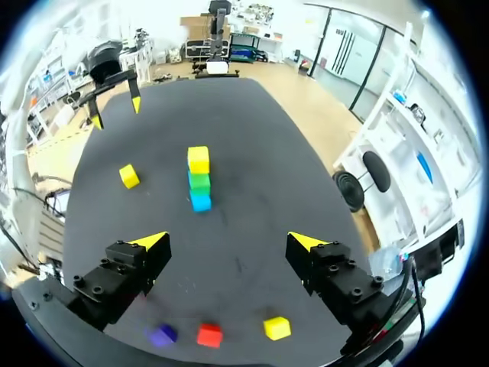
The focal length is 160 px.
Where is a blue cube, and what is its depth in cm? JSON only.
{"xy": [201, 202], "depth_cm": 26.4}
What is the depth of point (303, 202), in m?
0.32
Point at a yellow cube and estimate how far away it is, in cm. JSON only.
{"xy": [127, 173], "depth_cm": 27.3}
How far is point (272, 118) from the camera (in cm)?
48.0
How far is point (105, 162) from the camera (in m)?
0.31
